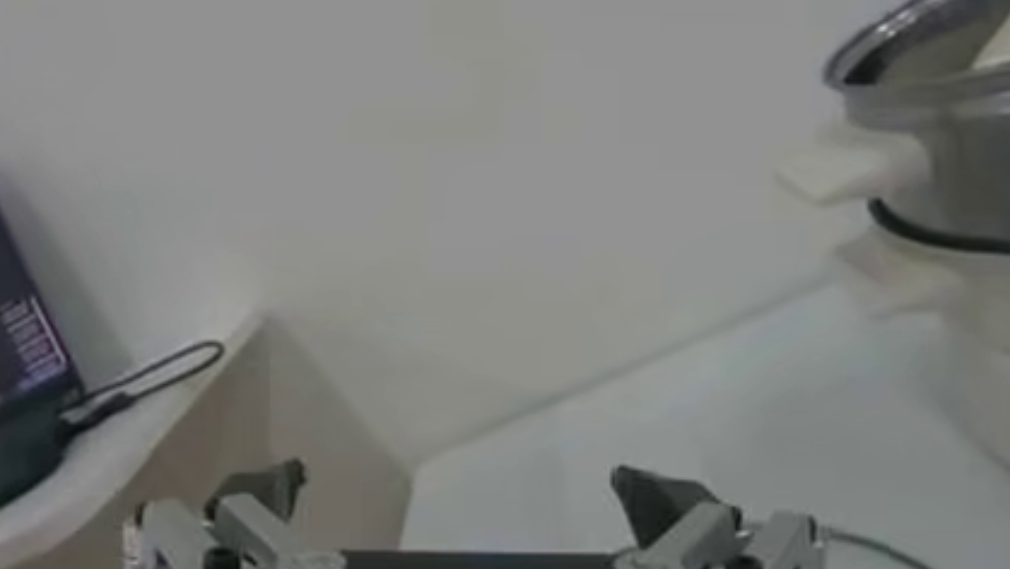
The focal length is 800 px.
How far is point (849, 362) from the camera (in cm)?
56.0
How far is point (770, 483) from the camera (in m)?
0.49
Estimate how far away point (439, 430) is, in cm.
76.6
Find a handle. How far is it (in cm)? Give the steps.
Pixel: (864, 165)
Edges: (776, 171), (924, 149)
Apparent size = sqrt((924 - 776)**2 + (171 - 149)**2) = 150 px
Physical size ~ 6.4 cm
Depth = focal length * physical size / apparent size = 800 * 6.4 / 150 = 34.1 cm
